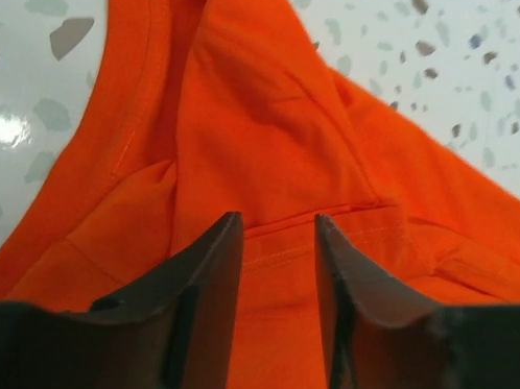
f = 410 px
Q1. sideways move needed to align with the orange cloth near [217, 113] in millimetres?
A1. left 35

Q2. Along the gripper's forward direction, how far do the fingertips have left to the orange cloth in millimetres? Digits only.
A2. 79

